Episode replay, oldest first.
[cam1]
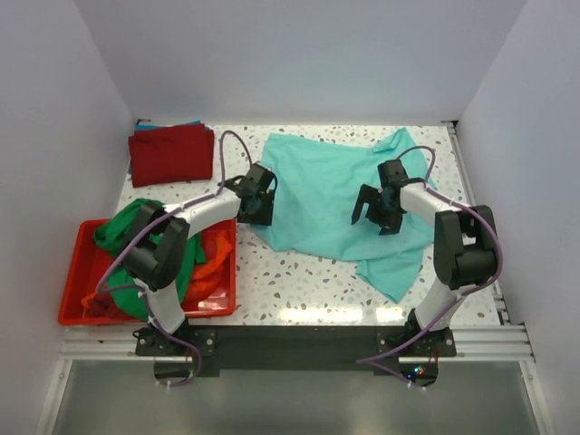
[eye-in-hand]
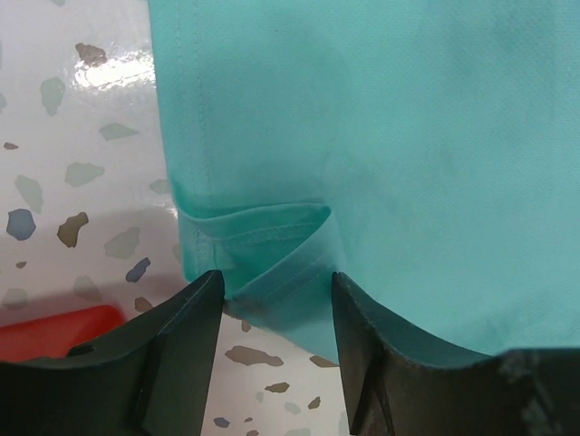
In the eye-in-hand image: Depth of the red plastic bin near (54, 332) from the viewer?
16.2 cm.
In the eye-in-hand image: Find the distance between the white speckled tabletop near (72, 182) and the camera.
15.1 cm.
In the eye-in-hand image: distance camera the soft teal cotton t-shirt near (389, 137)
15.2 cm.
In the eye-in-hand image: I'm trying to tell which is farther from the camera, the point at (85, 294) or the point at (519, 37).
The point at (85, 294).
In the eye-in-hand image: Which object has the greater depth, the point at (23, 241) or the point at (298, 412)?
The point at (298, 412).
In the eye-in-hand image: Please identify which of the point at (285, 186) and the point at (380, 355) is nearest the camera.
The point at (380, 355).
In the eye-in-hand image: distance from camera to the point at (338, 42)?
13.8 cm.
